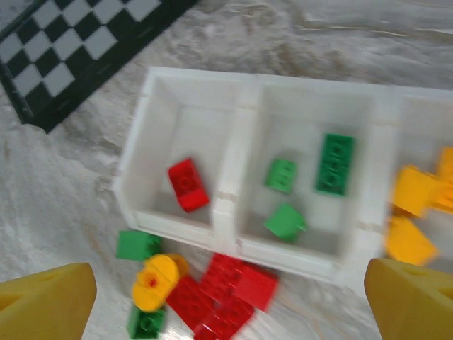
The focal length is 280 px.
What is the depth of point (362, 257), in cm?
22.4
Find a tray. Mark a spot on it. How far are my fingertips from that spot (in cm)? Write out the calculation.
Where the fingertips would meet: pixel (230, 275), depth ≈ 9.3 cm
Tray: pixel (237, 205), depth ≈ 25.6 cm
Ahead = object depth - fingertip depth = 25.6 - 9.3 = 16.3 cm
Right of the fingertips ≈ 0.8 cm
Down from the fingertips ≈ -0.3 cm
Straight-line distance = sqrt(ahead^2 + right^2 + down^2) = sqrt(16.3^2 + 0.8^2 + (-0.3)^2) = 16.3 cm
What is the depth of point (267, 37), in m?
0.368
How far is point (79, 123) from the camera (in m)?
0.415
